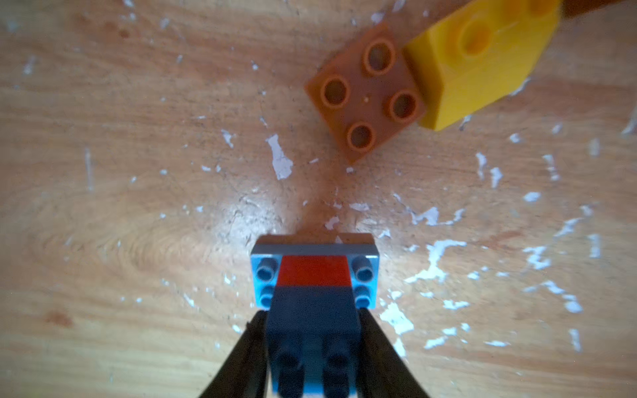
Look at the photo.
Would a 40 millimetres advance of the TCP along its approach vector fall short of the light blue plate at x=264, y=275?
No.
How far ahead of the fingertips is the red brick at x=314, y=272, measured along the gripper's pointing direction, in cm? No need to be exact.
1 centimetre.
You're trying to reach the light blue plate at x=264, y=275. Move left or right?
Left.
